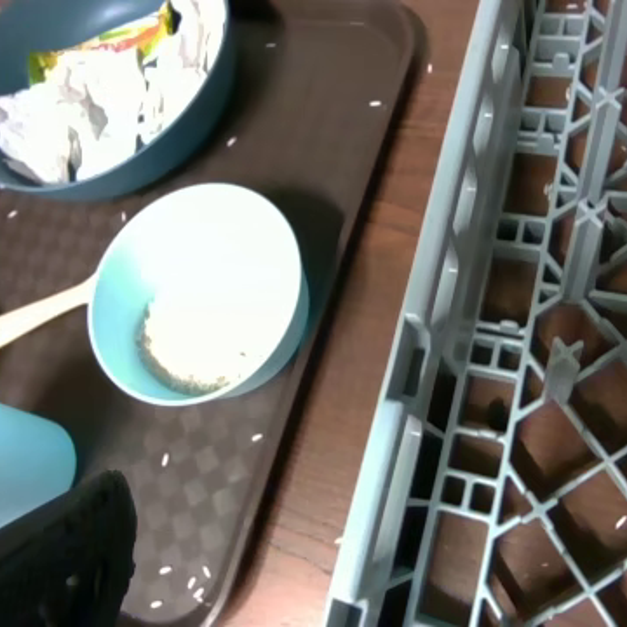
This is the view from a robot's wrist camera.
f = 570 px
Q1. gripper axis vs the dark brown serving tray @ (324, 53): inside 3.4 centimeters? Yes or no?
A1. No.

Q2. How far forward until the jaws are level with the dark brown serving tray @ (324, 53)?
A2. 34.5 centimeters.

